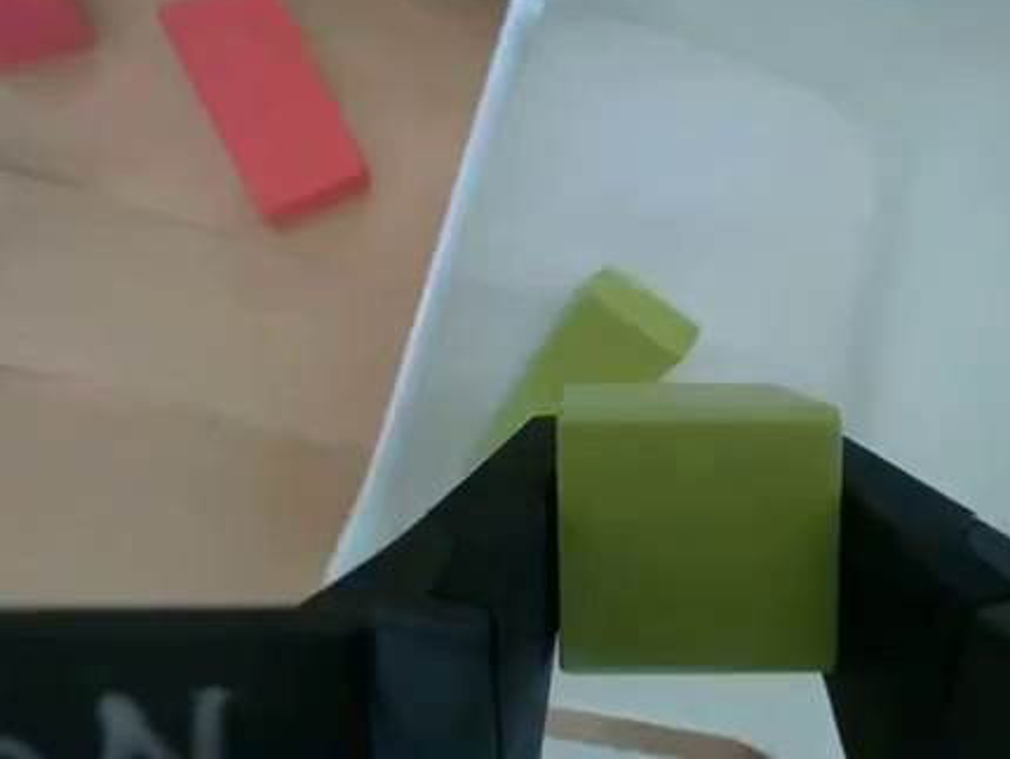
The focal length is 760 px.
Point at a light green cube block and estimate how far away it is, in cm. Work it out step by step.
Location: (696, 522)
Edges: (557, 528), (839, 528)
Size in the image = 839 - 557 = 282 px
Real size ≈ 3.0 cm
Depth = focal length · real size / size in the image = 760 · 3.0 / 282 = 8.1 cm
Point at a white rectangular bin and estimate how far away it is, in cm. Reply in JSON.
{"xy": [790, 222], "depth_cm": 23.3}
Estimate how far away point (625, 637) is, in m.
0.082
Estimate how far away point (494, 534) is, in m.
0.070
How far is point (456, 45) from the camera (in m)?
0.224
